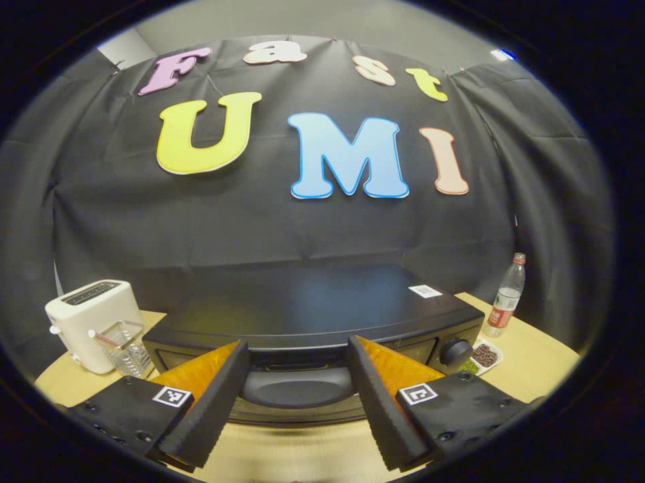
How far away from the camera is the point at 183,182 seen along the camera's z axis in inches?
19.01

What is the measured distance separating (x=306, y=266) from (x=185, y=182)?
438 millimetres

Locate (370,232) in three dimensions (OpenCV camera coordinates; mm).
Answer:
(141, -30, 617)

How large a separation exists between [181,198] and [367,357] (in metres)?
0.603

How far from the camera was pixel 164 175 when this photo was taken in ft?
1.518

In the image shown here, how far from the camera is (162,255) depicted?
0.488m

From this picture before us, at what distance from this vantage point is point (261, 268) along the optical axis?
1.833 ft

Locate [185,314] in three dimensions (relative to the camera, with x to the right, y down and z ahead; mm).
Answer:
(-151, 94, 193)

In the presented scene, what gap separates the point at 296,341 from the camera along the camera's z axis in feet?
0.525

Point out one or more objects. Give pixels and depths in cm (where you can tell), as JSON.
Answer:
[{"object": "light wooden tabletop", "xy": [293, 456]}, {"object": "black electric oven", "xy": [314, 318], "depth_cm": 20.2}]

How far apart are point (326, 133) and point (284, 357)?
64.0cm

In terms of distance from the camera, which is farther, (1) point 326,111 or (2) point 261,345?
(1) point 326,111

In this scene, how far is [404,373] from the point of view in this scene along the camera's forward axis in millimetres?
87

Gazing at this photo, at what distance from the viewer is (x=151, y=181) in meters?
0.453

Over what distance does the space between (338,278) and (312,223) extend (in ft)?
0.921

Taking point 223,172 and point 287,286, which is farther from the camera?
point 223,172

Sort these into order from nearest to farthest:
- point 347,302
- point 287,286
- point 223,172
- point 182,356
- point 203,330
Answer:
point 182,356 < point 203,330 < point 347,302 < point 287,286 < point 223,172

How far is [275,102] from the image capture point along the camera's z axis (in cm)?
52.3
